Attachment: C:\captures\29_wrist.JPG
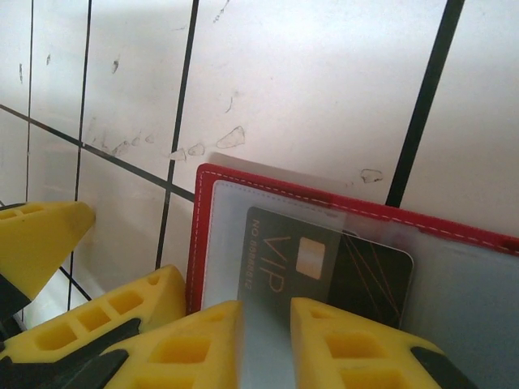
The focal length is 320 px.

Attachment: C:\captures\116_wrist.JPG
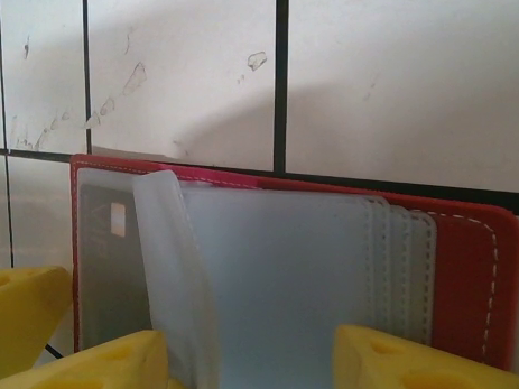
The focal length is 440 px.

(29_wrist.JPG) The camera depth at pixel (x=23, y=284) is 7.2 in.
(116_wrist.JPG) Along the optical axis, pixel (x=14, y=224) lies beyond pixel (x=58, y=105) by 2.1 in.
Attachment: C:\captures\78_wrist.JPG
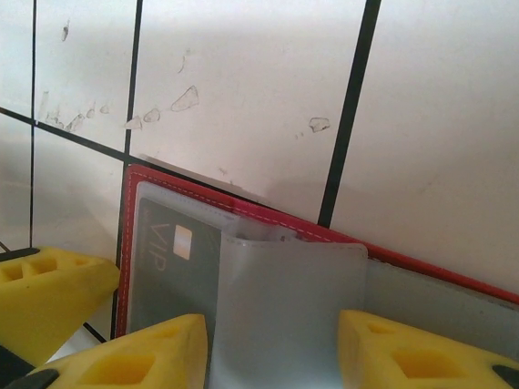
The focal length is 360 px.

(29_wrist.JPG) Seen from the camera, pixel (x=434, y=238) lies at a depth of 3.1 in.
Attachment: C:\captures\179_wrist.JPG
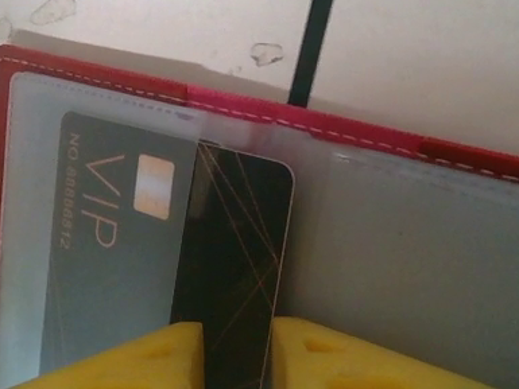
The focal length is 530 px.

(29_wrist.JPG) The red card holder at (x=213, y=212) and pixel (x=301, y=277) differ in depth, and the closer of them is pixel (x=301, y=277).
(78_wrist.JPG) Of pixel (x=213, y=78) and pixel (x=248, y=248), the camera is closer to pixel (x=248, y=248).
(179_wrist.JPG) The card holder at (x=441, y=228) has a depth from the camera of 3.3 in.
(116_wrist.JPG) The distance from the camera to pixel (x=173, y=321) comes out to 5.2 in.
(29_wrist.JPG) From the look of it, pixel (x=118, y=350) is 2.5 in from the camera.
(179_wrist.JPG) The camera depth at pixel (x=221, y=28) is 3.9 in.
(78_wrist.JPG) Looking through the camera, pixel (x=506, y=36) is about 2.9 in away.
